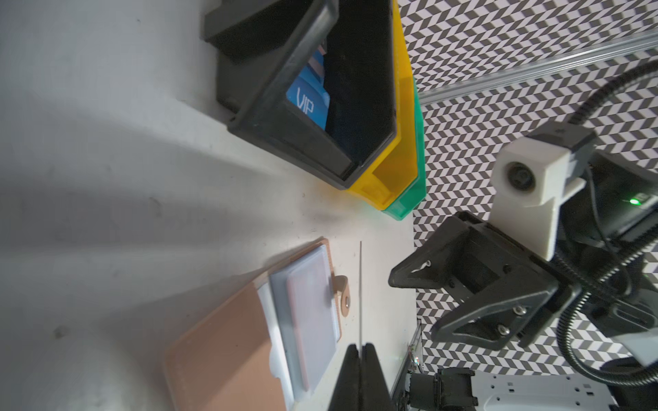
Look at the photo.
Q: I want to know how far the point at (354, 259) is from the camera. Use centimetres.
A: Estimated at 31.3 cm.
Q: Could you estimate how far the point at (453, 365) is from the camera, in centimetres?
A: 81.1 cm from the camera.
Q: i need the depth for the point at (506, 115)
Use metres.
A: Estimated at 0.767 m.
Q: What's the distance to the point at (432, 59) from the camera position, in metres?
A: I'd say 0.687 m.
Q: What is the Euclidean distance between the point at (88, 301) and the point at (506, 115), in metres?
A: roughly 0.992 m
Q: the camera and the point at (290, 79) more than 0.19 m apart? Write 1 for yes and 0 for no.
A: 0
